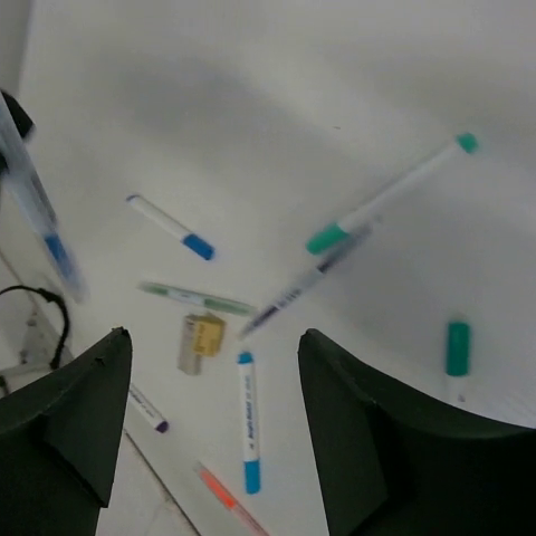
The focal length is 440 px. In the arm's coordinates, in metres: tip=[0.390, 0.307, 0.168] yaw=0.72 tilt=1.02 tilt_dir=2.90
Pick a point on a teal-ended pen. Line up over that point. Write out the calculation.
Teal-ended pen: pixel (365, 212)
Going straight down, the gripper lands at: (407, 289)
Gap right in the image: about -0.026 m
Gap up in the image: about 0.049 m
Image right, in the arm's axes = (cos(yaw), sin(yaw)) = (cos(0.72), sin(0.72)) = (0.752, 0.659)
Image up, in the arm's axes = (-sin(yaw), cos(yaw)) = (-0.659, 0.752)
Move = gap right * image right + gap up * image up = -0.026 * (0.752, 0.659) + 0.049 * (-0.659, 0.752) = (-0.052, 0.020) m
Goal = tip + move = (0.390, 0.307) + (-0.052, 0.020) = (0.338, 0.327) m
Distance to move = sqrt((-0.052)^2 + 0.020^2) = 0.056 m
Lined up before moving (within 0.02 m)? 0.056 >= 0.02, so no
